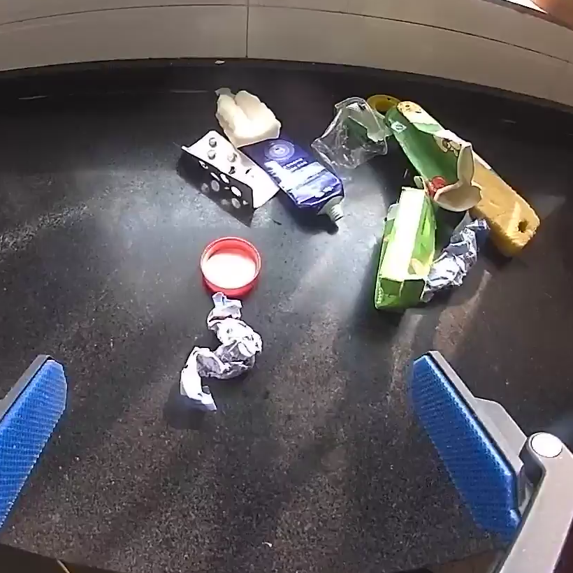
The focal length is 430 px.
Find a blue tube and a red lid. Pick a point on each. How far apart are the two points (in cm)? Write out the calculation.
Blue tube: at (298, 184), depth ≈ 41.3 cm
Red lid: at (230, 267), depth ≈ 37.6 cm
Gap across the image ≈ 10.3 cm
Depth gap = 41.3 − 37.6 = 3.7 cm
Total distance = √(gap across the image² + depth gap²) = √(10.3² + 3.7²) = 10.9 cm
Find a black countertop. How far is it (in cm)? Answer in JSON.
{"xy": [22, 273], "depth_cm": 37.3}
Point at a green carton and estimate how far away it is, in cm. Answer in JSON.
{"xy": [404, 259], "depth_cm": 32.4}
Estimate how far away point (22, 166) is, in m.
0.450
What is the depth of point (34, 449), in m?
0.092
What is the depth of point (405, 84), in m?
0.486
